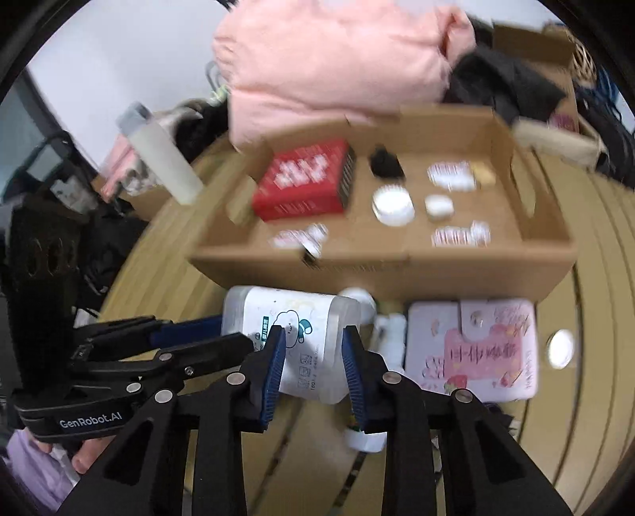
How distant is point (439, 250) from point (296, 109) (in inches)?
12.89

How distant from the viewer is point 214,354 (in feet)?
0.38

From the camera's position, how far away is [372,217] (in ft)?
0.79

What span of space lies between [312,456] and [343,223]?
0.22 m

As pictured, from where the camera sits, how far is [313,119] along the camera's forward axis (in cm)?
32.9

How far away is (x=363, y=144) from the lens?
0.28 metres

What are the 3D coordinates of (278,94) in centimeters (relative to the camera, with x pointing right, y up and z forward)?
(-5.5, 27.3, 31.1)

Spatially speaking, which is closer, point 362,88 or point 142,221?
point 362,88

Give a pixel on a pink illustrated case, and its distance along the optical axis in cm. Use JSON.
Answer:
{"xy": [472, 349], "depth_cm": 13.3}

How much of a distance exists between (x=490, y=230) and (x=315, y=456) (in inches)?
9.71

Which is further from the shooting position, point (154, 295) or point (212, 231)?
point (154, 295)

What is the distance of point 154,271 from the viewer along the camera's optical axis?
0.34 metres

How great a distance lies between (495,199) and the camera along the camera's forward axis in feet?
0.65

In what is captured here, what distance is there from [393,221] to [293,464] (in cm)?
23.2

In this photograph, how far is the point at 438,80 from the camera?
24.9cm

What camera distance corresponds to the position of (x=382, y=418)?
60 mm

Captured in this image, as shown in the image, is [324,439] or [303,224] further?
[303,224]

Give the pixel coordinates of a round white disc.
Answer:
[560,349]

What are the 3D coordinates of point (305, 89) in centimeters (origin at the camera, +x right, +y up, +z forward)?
(-1.3, 26.3, 28.9)
